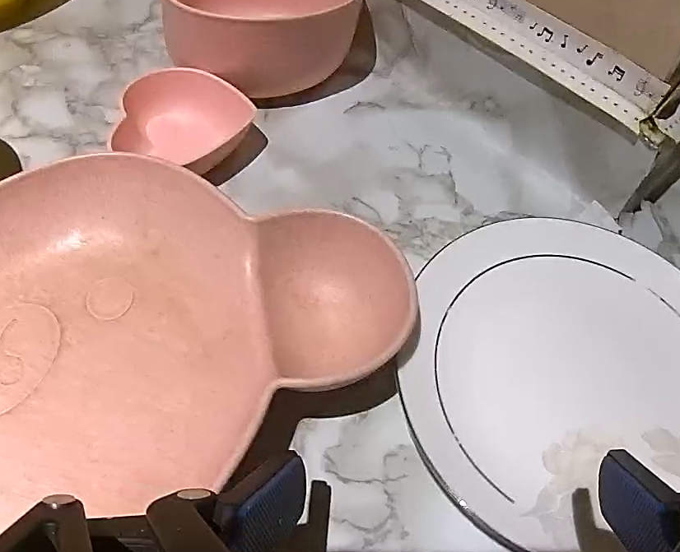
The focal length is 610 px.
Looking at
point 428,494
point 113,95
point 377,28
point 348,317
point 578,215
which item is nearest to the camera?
point 428,494

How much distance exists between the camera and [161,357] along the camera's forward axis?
0.713 ft

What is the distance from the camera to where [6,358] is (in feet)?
0.69

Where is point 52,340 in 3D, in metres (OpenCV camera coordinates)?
(-0.111, 0.023, 0.217)

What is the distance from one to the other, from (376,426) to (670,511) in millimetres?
127

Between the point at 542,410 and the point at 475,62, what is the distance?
0.19 meters

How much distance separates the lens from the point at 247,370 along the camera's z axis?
0.21 metres

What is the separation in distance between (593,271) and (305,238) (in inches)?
5.16

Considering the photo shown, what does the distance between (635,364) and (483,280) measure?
7.4 centimetres

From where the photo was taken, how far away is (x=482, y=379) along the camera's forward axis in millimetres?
226

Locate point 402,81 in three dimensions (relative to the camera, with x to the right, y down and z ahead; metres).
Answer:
(0.034, -0.114, 0.349)

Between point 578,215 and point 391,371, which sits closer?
point 391,371

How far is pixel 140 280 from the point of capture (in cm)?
23.7

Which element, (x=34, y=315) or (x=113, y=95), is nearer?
(x=34, y=315)

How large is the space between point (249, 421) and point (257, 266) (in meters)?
0.07

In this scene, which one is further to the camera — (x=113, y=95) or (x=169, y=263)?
(x=113, y=95)

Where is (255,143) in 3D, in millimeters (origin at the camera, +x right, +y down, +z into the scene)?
(-43, -65, 300)

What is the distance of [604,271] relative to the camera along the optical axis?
0.26m

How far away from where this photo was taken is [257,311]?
8.64 inches

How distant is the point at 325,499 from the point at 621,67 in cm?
23.3

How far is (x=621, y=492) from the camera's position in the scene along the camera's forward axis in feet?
0.39

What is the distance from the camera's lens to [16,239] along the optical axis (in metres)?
0.23

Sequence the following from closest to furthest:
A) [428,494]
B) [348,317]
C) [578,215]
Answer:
1. [428,494]
2. [348,317]
3. [578,215]
